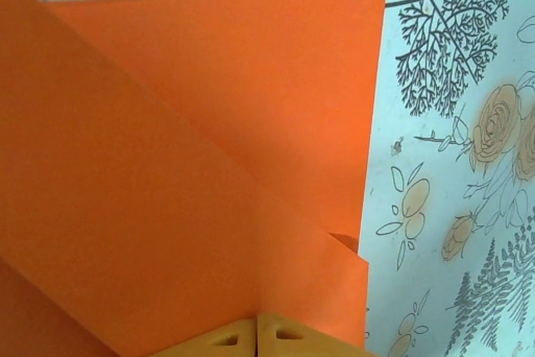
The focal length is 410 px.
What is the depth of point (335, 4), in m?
0.07
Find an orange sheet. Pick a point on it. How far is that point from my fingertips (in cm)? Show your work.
Where the fingertips would meet: at (255, 335), depth: about 9.3 cm
Orange sheet: at (76, 174), depth: about 5.6 cm
Forward = object depth - fingertip depth = 5.6 - 9.3 = -3.7 cm
Right of the fingertips: about -2.5 cm
Down from the fingertips: about -3.6 cm
Distance = sqrt(forward^2 + right^2 + down^2) = sqrt((-3.7)^2 + (-2.5)^2 + (-3.6)^2) = 5.7 cm
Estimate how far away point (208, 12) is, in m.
0.06
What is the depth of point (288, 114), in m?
0.08
